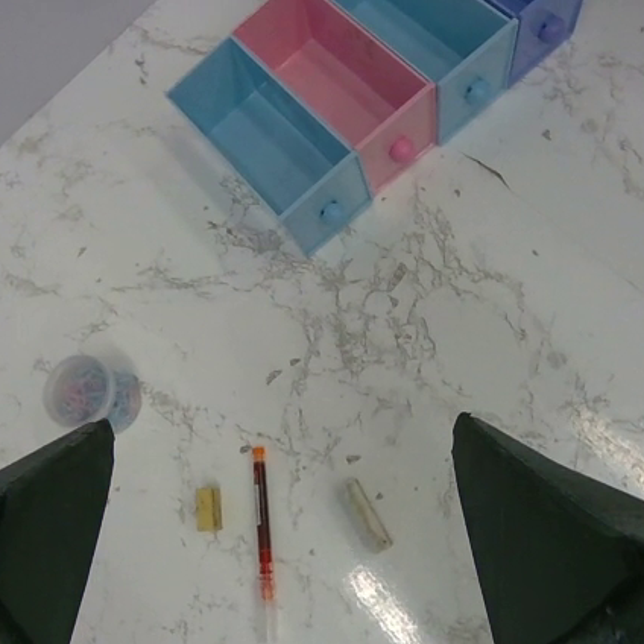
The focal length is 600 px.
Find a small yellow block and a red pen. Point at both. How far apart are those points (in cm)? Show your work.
Small yellow block: pixel (208, 495), depth ≈ 44.9 cm
Red pen: pixel (266, 568), depth ≈ 43.7 cm
Offset across the image ≈ 6.7 cm
Depth offset = 44.9 − 43.7 = 1.2 cm
Straight-line distance = √(offset across the image² + depth offset²) = √(6.7² + 1.2²) = 6.8 cm
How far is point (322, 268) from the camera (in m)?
0.494
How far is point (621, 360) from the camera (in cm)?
42.1
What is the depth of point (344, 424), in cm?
45.8
